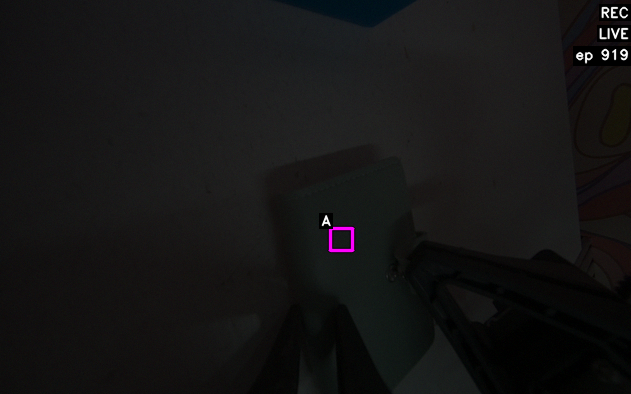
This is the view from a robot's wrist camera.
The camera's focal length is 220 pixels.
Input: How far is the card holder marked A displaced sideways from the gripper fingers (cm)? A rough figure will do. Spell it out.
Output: One centimetre right
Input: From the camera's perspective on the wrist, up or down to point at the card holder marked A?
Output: Up
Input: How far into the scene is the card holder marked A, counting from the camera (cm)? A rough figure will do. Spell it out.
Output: Nine centimetres
